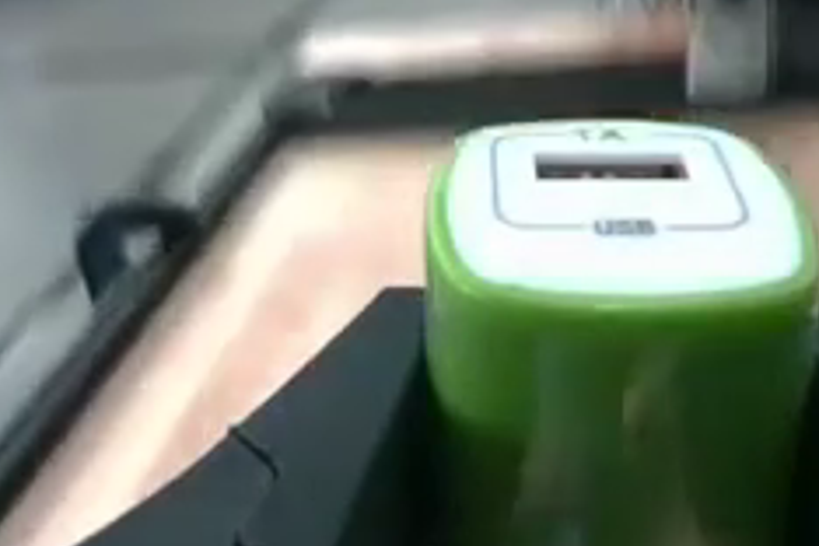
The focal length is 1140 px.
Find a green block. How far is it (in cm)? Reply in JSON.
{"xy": [617, 229], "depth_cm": 8.7}
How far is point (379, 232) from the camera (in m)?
0.657
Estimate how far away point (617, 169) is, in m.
0.096
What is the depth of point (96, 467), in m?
0.518
